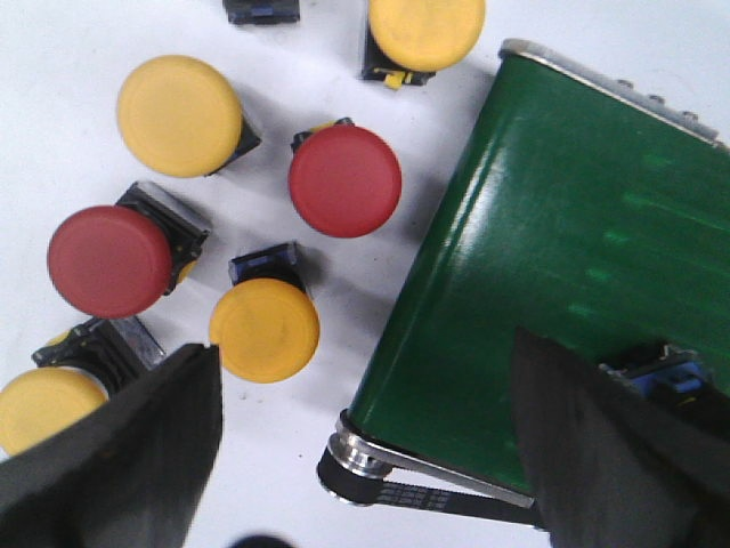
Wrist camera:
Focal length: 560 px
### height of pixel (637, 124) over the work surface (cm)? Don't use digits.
Seven centimetres

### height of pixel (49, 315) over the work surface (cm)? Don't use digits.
Zero centimetres

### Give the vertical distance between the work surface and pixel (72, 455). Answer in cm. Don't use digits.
Nineteen centimetres

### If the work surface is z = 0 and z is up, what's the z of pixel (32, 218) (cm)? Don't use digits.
Zero centimetres

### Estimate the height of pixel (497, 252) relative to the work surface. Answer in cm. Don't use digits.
Seven centimetres

